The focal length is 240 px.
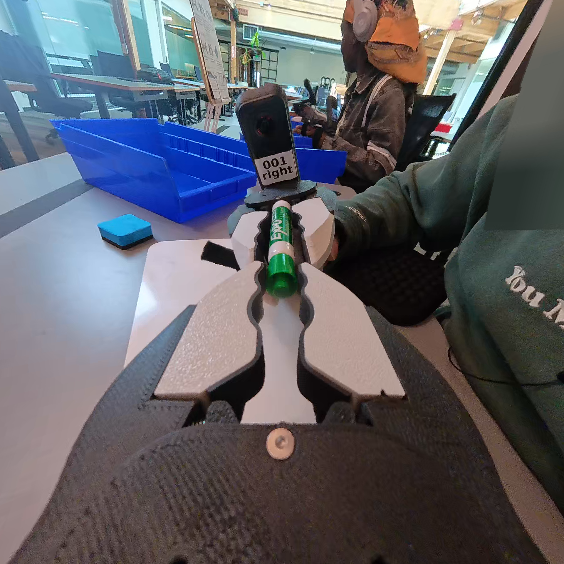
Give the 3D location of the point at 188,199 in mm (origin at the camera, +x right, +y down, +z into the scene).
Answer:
(-145, -128, 366)

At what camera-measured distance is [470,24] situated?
4.416 metres

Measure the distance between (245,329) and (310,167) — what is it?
0.711 meters

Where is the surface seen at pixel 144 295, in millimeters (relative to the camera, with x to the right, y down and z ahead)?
(-151, 15, 261)

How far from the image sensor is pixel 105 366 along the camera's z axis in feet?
0.641

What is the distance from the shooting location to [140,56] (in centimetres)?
441.2

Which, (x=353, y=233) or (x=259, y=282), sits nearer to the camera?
(x=259, y=282)

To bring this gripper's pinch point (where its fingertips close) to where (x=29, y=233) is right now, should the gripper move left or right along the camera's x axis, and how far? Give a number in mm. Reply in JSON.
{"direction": "left", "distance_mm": 342}

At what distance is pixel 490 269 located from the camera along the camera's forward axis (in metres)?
0.242

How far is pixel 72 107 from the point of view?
113.94 inches

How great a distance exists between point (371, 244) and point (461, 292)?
0.132 meters

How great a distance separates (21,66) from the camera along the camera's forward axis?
8.553 feet

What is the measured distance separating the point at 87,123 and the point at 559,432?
0.746 m

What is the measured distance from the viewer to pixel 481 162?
0.900 feet

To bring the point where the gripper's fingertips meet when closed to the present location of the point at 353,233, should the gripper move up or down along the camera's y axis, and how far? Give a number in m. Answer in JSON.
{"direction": "up", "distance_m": 0.058}

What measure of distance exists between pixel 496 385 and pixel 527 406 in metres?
0.024

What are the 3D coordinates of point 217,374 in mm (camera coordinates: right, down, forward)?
(-18, 27, 68)

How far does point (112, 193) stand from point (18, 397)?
39.3 centimetres

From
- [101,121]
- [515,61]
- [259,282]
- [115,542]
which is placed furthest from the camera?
[515,61]

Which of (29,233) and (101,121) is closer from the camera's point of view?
(29,233)

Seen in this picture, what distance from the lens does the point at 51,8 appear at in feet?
12.537

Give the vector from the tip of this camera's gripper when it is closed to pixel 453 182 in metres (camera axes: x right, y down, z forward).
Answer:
(0.223, -0.120, 0.162)

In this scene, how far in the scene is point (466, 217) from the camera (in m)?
0.316

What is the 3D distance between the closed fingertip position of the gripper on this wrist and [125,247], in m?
0.280

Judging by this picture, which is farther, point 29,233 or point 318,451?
point 29,233

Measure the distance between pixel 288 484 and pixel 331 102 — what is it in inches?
45.10

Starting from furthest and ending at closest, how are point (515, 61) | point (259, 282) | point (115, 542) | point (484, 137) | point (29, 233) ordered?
point (515, 61) > point (29, 233) > point (484, 137) > point (259, 282) > point (115, 542)
